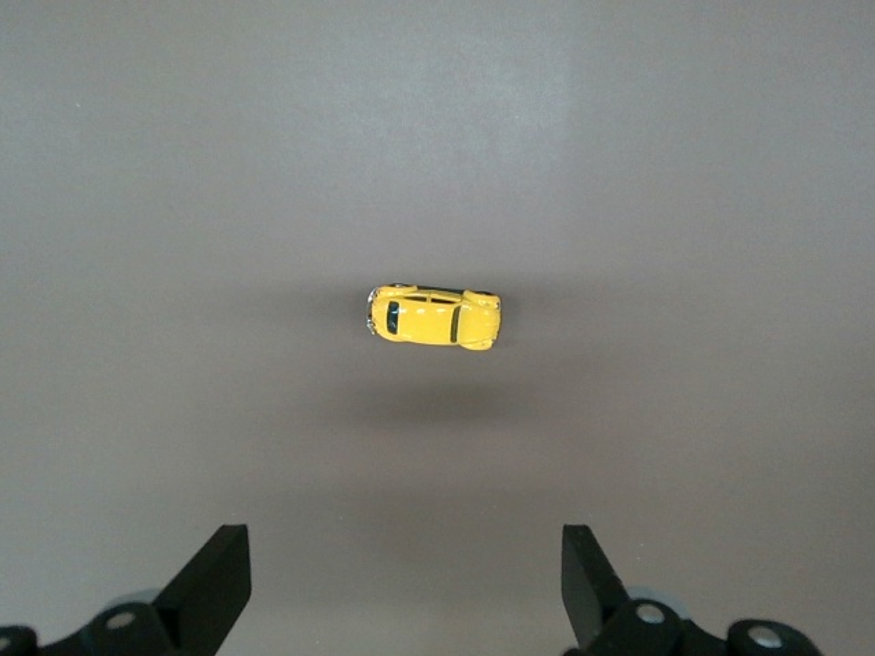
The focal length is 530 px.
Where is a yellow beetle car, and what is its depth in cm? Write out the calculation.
Pixel: (405, 313)
Endpoints: (368, 310), (499, 322)
Apparent span = √((499 − 368)² + (322 − 310)²) = 132 px
Real span ≈ 10.6 cm
Distance from the camera = focal length × real span ÷ apparent span = 530 × 10.6 ÷ 132 = 42.6 cm
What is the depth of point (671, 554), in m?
0.504
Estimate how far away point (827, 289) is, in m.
0.437
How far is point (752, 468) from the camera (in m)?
0.480
